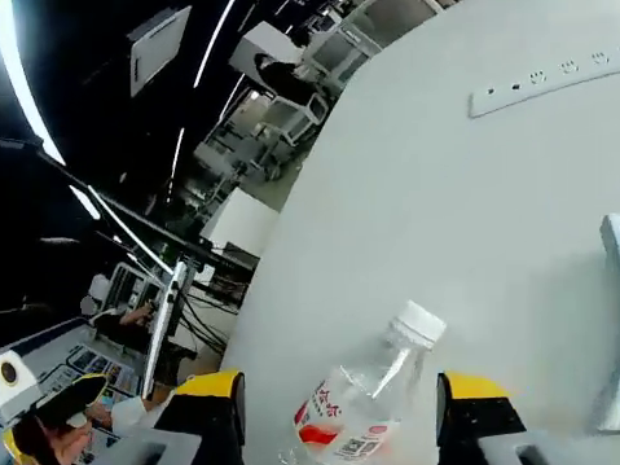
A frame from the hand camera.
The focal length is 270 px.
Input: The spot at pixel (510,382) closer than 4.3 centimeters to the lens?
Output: No
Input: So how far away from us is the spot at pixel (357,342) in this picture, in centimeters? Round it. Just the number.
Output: 22
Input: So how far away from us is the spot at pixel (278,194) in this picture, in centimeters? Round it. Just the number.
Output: 376
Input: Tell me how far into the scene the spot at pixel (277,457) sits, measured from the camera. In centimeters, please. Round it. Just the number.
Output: 22
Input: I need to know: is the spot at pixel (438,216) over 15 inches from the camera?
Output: No
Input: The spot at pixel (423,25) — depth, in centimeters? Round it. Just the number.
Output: 56
